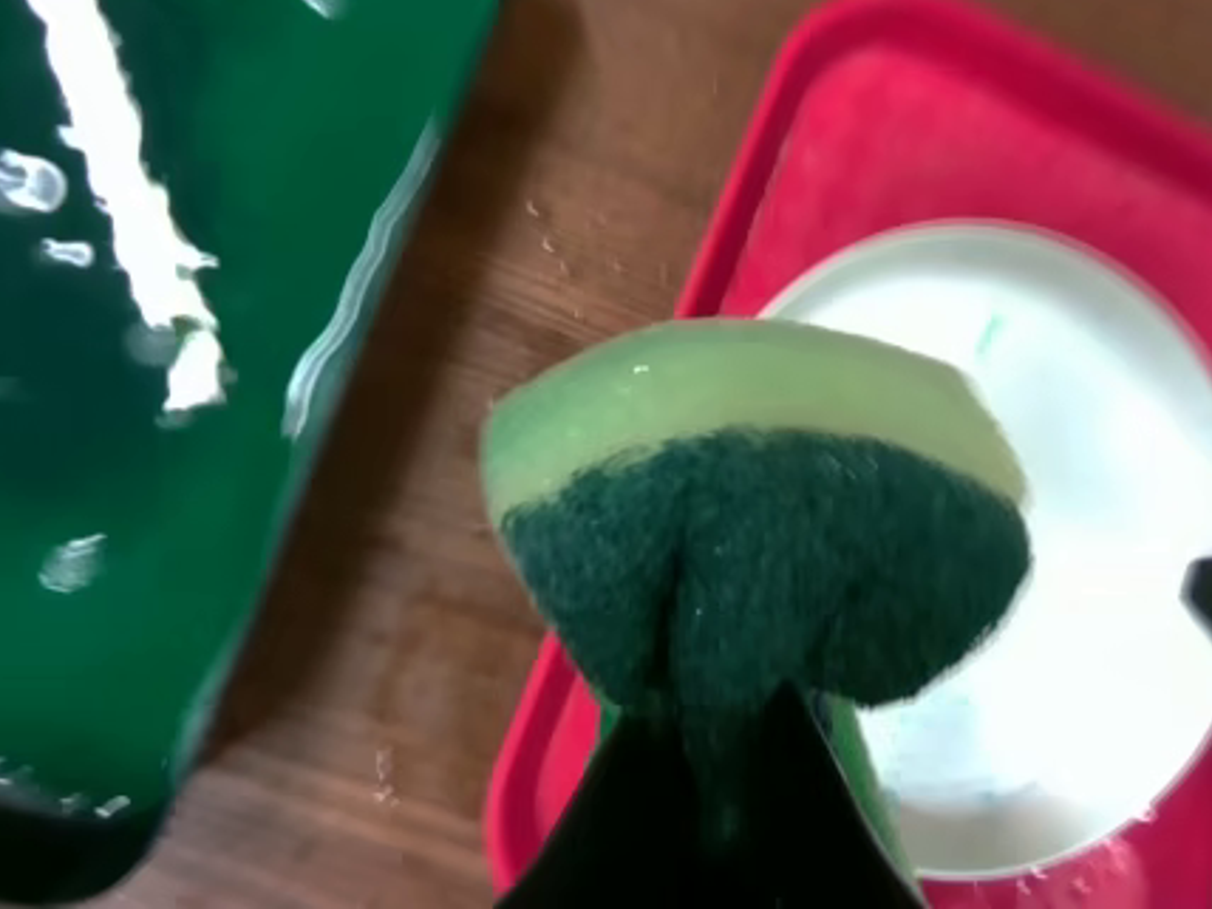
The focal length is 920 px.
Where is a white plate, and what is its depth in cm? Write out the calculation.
Position in the image: (1032, 754)
Edges: (968, 224), (1114, 829)
Span in pixels = √((1114 - 968)² + (829 - 224)²) = 622 px
Physical span ≈ 19.2 cm
Depth = focal length × physical span / span in pixels = 920 × 19.2 / 622 = 28.4 cm
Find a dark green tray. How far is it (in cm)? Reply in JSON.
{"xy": [137, 69], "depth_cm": 23.9}
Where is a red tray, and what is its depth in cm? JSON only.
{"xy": [935, 117], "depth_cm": 29.1}
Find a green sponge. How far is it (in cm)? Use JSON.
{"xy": [754, 479], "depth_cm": 7.7}
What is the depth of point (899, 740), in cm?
27.3
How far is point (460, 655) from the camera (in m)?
0.250
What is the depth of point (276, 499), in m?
0.238
